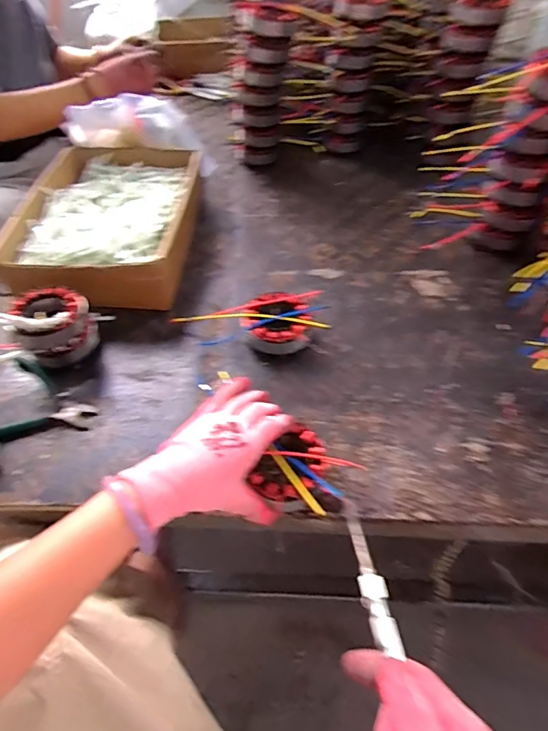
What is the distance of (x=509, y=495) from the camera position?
0.478 metres

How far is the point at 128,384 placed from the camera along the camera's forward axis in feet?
1.835

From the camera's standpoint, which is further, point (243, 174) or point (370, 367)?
point (243, 174)

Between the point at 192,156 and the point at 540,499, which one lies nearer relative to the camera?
the point at 540,499

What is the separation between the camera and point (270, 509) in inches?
17.34

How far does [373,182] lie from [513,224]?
0.273 m

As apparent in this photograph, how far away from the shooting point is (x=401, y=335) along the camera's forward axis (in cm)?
61.2

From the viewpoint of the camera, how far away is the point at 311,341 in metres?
0.574

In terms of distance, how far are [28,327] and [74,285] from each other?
0.332 ft

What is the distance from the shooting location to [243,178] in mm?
845

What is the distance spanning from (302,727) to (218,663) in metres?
0.164

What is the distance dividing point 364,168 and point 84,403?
2.194 ft

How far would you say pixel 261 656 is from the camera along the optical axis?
0.857m

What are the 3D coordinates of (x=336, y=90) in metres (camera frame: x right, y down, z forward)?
(0.114, -0.507, 0.796)

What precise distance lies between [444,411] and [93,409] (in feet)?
1.352

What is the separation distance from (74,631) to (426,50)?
3.113 feet

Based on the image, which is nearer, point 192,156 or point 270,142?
point 192,156

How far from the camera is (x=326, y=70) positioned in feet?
2.506

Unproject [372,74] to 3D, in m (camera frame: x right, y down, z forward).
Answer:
(0.183, -0.543, 0.807)

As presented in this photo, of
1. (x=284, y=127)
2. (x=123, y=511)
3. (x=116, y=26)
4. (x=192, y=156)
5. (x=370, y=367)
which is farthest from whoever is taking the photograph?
(x=116, y=26)

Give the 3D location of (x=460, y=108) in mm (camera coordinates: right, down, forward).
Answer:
(315, -437, 752)

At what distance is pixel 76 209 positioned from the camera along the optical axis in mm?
673

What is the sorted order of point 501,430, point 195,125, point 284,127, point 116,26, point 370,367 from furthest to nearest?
point 116,26 → point 195,125 → point 284,127 → point 370,367 → point 501,430
